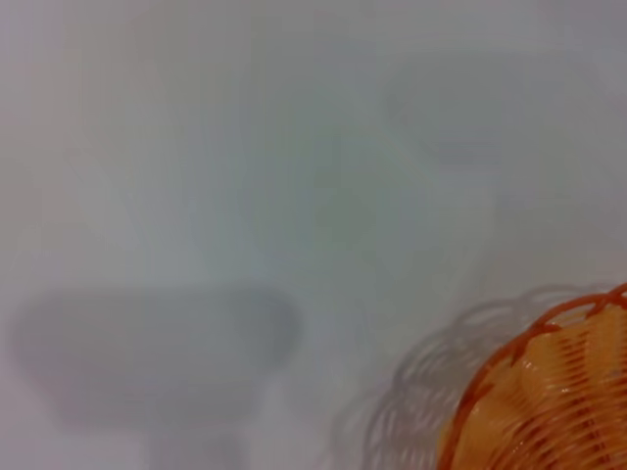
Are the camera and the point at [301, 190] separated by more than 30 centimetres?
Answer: No.
